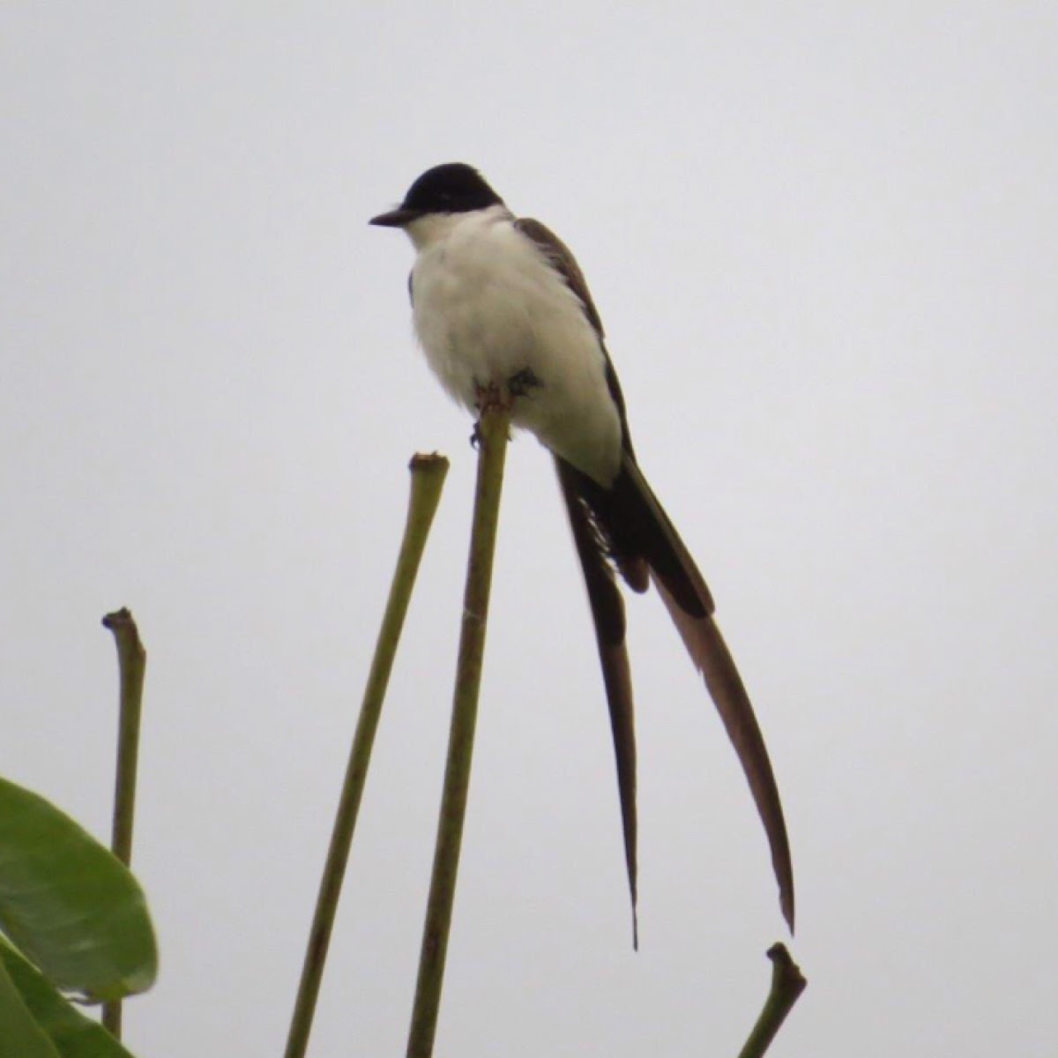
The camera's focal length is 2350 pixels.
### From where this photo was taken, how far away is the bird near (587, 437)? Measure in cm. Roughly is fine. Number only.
91

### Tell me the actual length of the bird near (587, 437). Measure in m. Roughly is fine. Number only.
0.32

